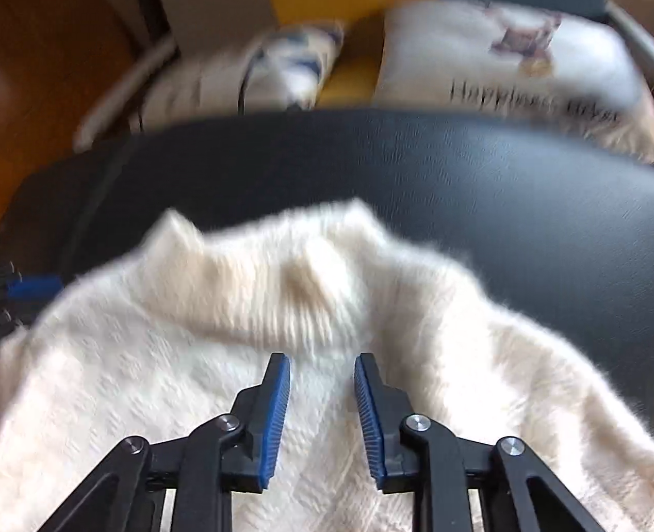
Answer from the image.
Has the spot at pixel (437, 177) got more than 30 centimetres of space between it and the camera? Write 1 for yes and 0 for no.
0

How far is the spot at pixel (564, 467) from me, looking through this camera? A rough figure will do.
8 centimetres

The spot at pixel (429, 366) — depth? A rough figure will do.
11 centimetres

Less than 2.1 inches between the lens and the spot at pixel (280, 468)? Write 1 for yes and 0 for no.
0

